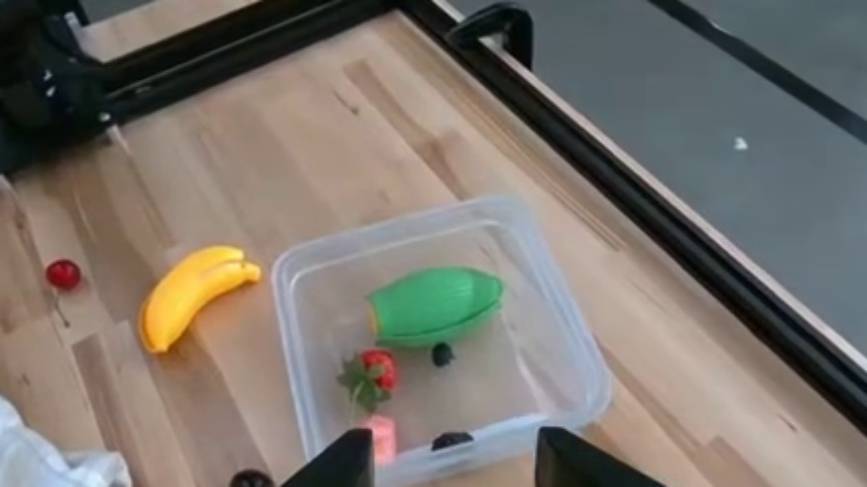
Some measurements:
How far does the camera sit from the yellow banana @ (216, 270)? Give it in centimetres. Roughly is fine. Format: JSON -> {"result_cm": 47}
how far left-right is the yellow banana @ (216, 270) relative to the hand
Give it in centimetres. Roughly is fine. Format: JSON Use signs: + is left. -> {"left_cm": 15}
